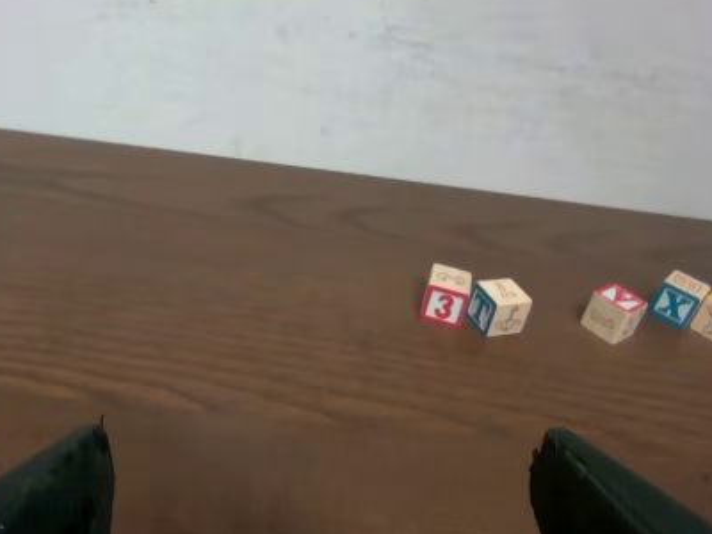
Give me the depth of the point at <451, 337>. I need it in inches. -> 16.0
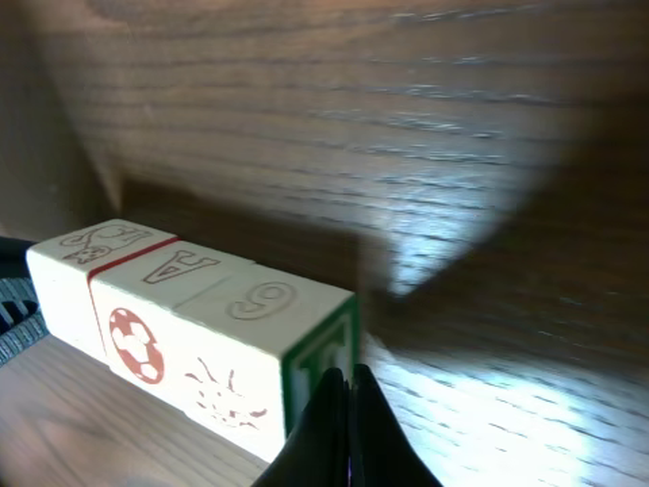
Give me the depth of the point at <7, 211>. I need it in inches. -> 7.6
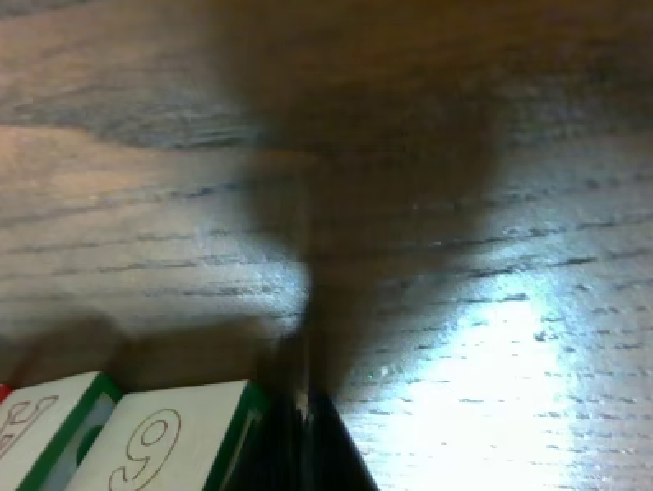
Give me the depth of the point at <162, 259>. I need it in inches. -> 3.3
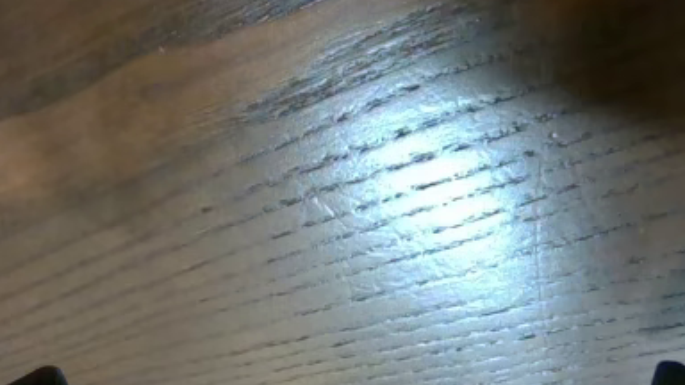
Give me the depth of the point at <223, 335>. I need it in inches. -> 4.8
